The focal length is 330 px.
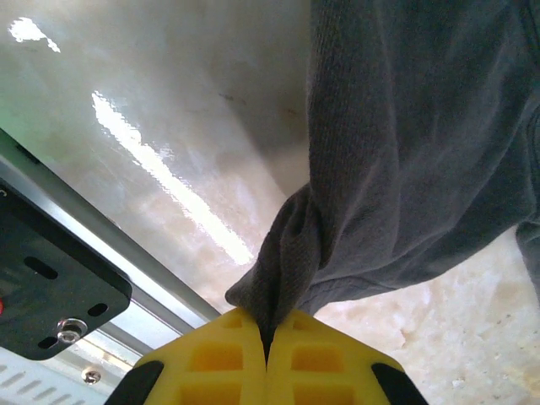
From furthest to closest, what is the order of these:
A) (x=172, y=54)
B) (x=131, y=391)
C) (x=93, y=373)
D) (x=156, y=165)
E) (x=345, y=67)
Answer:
(x=93, y=373) → (x=156, y=165) → (x=172, y=54) → (x=345, y=67) → (x=131, y=391)

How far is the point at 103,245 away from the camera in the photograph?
0.527ft

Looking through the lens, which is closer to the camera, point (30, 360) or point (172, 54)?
point (172, 54)

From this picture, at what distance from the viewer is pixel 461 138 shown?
6.42 inches

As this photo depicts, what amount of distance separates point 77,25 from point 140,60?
0.022m

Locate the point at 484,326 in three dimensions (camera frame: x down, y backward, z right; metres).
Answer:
(0.099, -0.267, 0.179)

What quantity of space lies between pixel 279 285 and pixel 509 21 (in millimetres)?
154

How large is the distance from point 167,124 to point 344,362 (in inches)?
4.36

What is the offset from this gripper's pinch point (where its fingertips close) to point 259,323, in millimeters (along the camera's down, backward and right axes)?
(-6, 13, -2)

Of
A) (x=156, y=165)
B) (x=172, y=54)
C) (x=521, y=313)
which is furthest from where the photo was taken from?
(x=521, y=313)

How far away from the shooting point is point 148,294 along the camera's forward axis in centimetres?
18.2

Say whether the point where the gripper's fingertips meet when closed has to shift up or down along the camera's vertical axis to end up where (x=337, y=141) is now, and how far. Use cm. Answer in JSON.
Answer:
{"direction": "up", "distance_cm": 5.2}

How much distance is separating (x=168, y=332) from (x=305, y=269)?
0.146 metres

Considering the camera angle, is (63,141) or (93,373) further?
(93,373)

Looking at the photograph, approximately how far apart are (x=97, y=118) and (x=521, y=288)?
0.304 metres

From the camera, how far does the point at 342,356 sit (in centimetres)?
6.8

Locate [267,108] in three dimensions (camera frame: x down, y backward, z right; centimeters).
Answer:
(-4.1, -14.1, 0.1)

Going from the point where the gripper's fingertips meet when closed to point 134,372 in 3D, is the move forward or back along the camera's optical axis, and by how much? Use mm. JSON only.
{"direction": "back", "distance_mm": 33}

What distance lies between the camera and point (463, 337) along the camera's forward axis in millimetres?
268

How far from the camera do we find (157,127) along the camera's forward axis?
5.36 inches

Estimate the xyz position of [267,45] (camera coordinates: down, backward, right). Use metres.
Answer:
(-0.062, -0.128, 0.001)

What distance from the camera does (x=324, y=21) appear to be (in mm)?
84

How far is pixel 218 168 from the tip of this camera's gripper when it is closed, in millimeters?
79

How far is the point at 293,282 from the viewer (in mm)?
84

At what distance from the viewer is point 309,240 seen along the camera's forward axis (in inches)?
3.52
